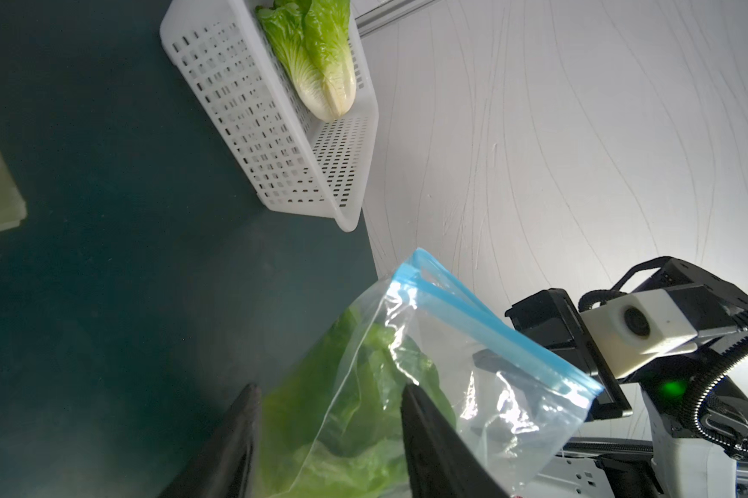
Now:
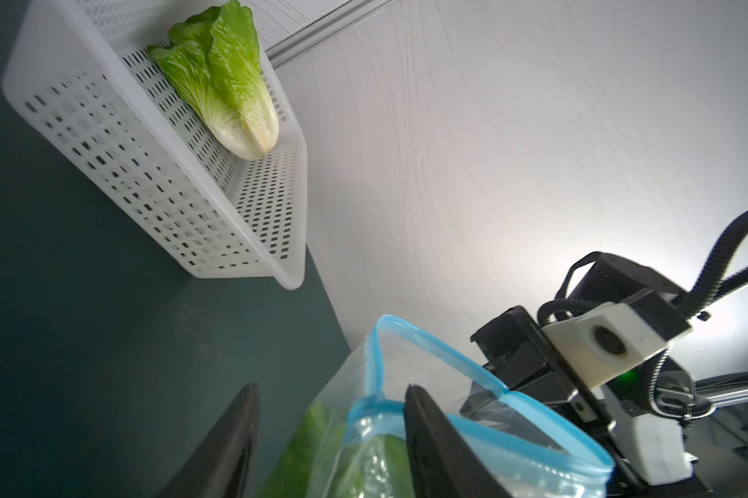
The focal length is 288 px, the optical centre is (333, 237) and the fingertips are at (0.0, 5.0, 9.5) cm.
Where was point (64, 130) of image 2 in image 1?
[196, 67]
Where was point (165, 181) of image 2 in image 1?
[262, 116]
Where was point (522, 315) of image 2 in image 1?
[560, 296]
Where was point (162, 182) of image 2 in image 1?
[260, 117]
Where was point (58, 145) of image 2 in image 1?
[189, 79]
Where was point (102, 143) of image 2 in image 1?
[220, 80]
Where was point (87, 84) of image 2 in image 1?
[219, 30]
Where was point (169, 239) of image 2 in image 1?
[253, 170]
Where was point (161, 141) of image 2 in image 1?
[266, 81]
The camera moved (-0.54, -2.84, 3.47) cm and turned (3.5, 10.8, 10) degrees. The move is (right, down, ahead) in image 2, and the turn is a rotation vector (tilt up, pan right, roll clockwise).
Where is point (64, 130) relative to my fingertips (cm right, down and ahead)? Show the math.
Match in image 1: (196, 67)
Lens distortion: small, but non-square pixels can throw off triangulation
Depth ≈ 18.4 cm
Right of the camera ≈ -17.2 cm
Down from the camera ≈ -6.4 cm
Offset = (right, down, depth) - fingertips = (-17.2, -6.4, 18.4) - (0.0, 5.0, 9.5) = (-17.2, -11.4, 8.9) cm
Between the fingers? no
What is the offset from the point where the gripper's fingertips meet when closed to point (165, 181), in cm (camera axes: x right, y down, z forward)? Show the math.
Match in image 1: (262, 116)
Lens distortion: small, but non-square pixels can throw off triangulation
Depth ≈ 19.1 cm
Right of the camera ≈ -11.1 cm
Down from the camera ≈ -3.5 cm
Offset = (right, down, depth) - fingertips = (-11.1, -3.5, 19.1) - (0.0, 5.0, 9.5) = (-11.1, -8.5, 9.6) cm
Between the fingers? no
